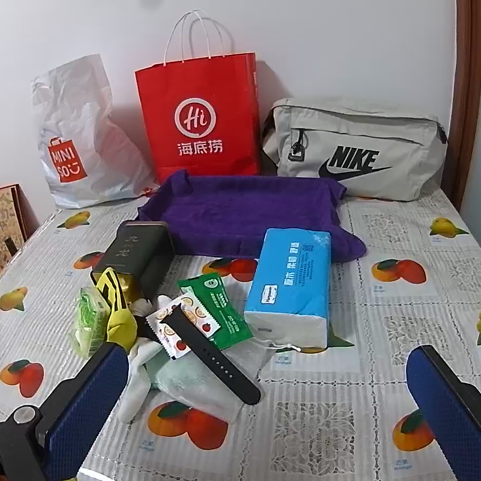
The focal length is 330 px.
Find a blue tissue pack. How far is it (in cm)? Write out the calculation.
Position in the image: (288, 294)
Opposite edges: (251, 285), (328, 289)
Apparent size = √((328 - 251)² + (289 - 285)²) = 77 px
Actual size ≈ 8.7 cm
Depth = focal length × actual size / apparent size = 330 × 8.7 / 77 = 37.3 cm
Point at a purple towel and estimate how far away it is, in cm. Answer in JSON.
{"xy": [221, 217], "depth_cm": 58.8}
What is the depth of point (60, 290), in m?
0.46
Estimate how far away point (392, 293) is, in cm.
42.1
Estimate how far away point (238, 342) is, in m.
0.35
